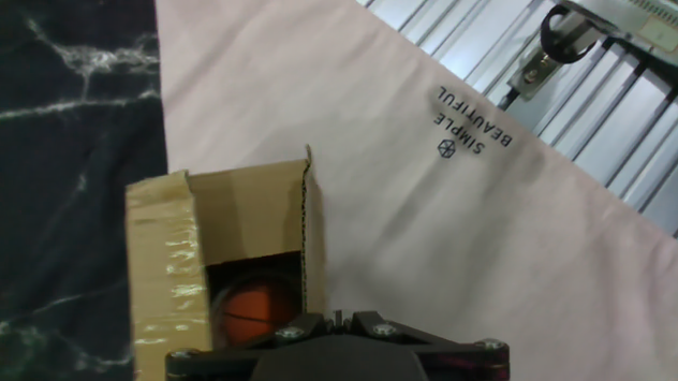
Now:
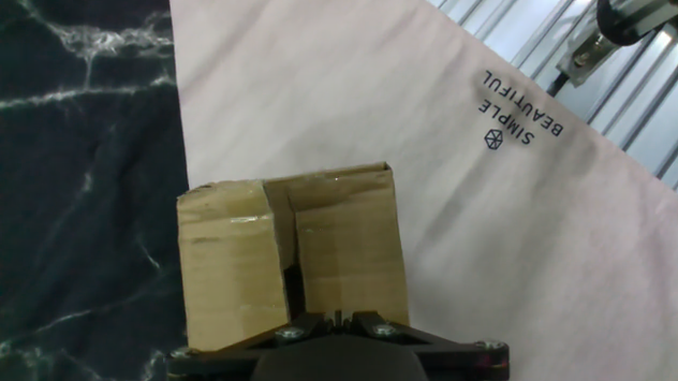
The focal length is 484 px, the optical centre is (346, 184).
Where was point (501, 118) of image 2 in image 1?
[453, 130]
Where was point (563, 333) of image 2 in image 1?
[511, 328]
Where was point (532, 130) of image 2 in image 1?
[483, 141]
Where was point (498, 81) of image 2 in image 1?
[452, 96]
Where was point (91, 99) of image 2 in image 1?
[87, 110]
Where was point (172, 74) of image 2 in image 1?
[157, 88]
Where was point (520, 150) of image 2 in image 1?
[472, 159]
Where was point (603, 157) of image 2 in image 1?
[551, 166]
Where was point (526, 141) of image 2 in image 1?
[477, 150]
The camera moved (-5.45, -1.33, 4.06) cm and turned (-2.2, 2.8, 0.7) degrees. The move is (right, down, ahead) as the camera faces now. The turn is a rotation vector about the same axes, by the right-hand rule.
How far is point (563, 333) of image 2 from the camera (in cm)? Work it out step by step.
In image 1: (511, 328)
Lens distortion: small
Without the rotation = (511, 328) rotated by (2.2, -2.8, -0.7) degrees = (485, 304)
Disparity in x = 485 − 563 = -78 px
Pixels from centre = 485 − 346 = 139 px
Depth = (focal length × move right − pixels from centre × move ahead) / disparity = (484 × (-5.45) − 139 × 4.06) / (-78) = (-2637.8 − 564.34) / (-78) = -3202.14 / (-78) = 41.1 cm
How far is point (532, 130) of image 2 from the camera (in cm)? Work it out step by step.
In image 1: (483, 141)
Lens distortion: small
Without the rotation = (483, 141) rotated by (2.2, -2.8, -0.7) degrees = (458, 121)
Disparity in x = 458 − 532 = -74 px
Pixels from centre = 458 − 346 = 112 px
Depth = (focal length × move right − pixels from centre × move ahead) / disparity = (484 × (-5.45) − 112 × 4.06) / (-74) = (-2637.8 − 454.72) / (-74) = -3092.52 / (-74) = 41.8 cm
